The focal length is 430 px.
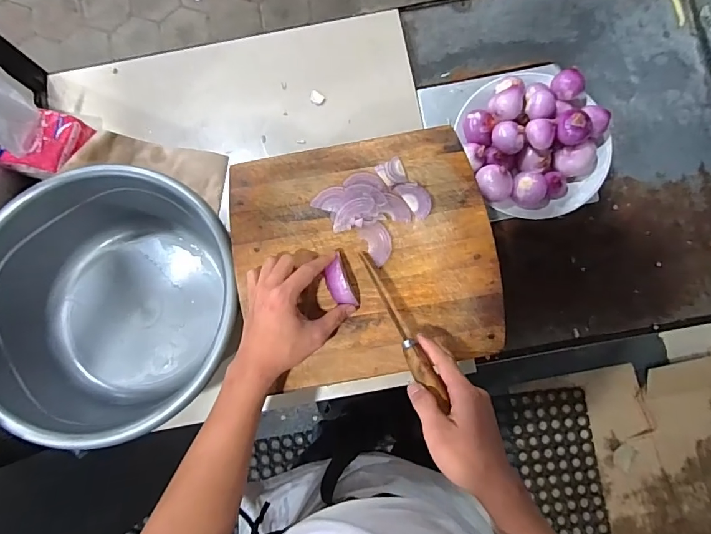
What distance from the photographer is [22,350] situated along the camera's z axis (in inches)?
22.53

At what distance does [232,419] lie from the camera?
1.374 ft

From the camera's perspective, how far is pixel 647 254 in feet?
2.156

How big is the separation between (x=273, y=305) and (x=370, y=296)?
4.80 inches

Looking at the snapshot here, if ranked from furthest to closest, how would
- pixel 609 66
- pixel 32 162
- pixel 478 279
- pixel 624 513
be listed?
pixel 624 513 > pixel 609 66 > pixel 32 162 > pixel 478 279

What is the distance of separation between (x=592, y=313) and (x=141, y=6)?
2075 mm

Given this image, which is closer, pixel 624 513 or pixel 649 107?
pixel 649 107

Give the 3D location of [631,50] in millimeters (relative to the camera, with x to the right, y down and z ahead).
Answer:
(452, -355, 703)

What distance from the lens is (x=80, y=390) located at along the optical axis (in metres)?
0.580

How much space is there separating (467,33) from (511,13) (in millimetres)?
82

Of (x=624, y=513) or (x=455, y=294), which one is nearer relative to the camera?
(x=455, y=294)

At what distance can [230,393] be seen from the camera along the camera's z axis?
0.427 meters

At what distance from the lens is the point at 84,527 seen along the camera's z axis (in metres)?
0.668

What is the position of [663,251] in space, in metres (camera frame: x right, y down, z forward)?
(0.469, -0.023, 0.654)

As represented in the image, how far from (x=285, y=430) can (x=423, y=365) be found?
45.09 inches

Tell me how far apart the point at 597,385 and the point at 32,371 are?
59.46 inches

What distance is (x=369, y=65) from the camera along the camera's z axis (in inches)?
27.59

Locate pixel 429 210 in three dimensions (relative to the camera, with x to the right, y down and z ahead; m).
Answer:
(0.088, -0.067, 0.514)

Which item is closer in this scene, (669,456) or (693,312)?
(693,312)

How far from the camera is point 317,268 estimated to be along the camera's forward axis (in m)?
0.468

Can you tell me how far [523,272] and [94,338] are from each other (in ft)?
2.124

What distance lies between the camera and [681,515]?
1366 mm

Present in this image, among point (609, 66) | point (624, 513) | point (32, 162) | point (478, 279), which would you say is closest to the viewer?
point (478, 279)
